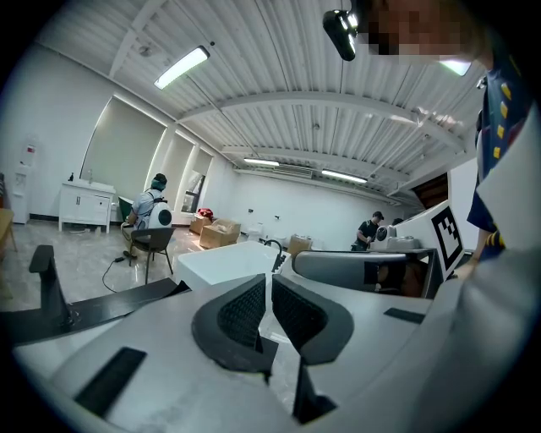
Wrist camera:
depth of point [290, 160]
Measure in m. Round it. Reply in plain English. The depth of point [290, 160] is 3.9 m.
what is distance between point [219, 183] and point [290, 160]
Measure in m. Round it. Reply in plain English. Between point [219, 183] and point [290, 160], the distance is 2.8 m.
Which has more distance from the camera: point [219, 183] or point [215, 125]? Reply in plain English. Of the two, point [215, 125] and point [219, 183], the farther is point [219, 183].
How much further away from here is point [208, 157] than point [243, 260] (m)? Round it. Reply in plain English. Behind point [243, 260], at a greater camera distance, sits point [208, 157], by 2.7 m.
